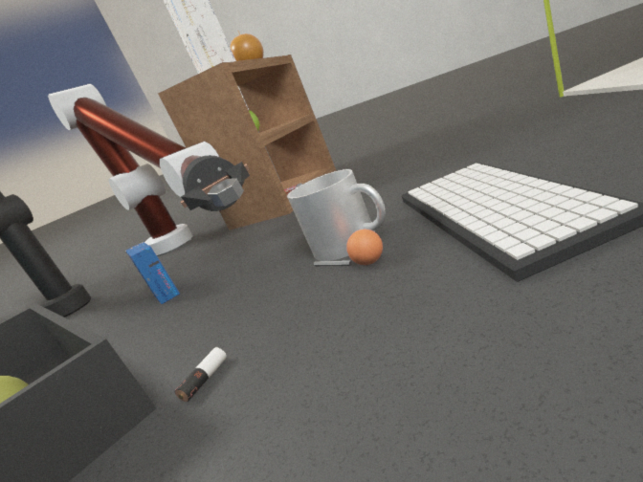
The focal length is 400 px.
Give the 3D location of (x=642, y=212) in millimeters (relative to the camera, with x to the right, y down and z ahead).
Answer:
(257, -23, 293)

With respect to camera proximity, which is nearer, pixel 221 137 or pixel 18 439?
pixel 18 439

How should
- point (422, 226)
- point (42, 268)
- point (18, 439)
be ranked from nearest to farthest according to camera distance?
point (18, 439) → point (422, 226) → point (42, 268)

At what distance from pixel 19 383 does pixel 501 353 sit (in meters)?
0.418

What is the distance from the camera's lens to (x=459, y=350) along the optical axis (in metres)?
0.260

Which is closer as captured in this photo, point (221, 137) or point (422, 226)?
point (422, 226)

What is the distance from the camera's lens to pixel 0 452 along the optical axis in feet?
0.939

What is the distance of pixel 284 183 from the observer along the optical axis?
1.048m

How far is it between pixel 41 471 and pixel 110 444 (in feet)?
0.139

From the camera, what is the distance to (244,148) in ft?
2.516

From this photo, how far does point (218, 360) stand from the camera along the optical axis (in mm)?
366

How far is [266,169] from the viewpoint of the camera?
2.528 ft

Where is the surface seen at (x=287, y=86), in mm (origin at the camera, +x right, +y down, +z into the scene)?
(-77, -369, 961)

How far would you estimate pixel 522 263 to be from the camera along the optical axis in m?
0.296

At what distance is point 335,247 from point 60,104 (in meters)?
0.705

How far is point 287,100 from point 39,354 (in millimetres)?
706

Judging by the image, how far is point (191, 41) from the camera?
0.766 metres
